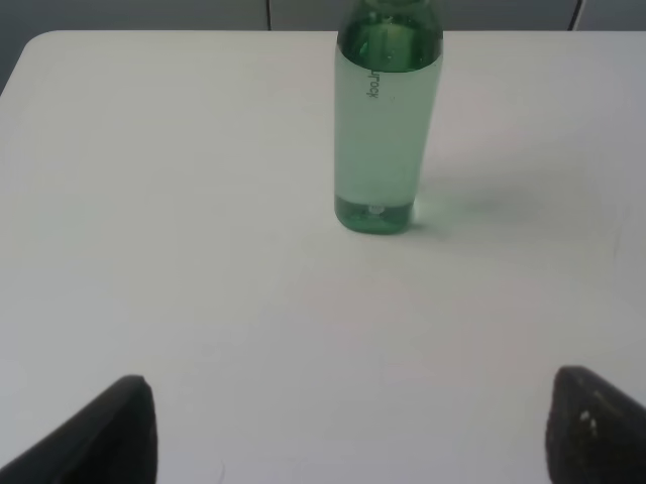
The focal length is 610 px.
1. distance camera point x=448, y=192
Approximately 49.5 cm
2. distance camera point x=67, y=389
Approximately 38.5 cm
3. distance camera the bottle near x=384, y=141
Approximately 38.5 cm
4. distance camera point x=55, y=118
Approximately 55.3 cm
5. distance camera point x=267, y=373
Approximately 39.0 cm
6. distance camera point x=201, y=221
Approximately 47.3 cm
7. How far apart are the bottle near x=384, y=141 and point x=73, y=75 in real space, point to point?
Approximately 36.1 cm
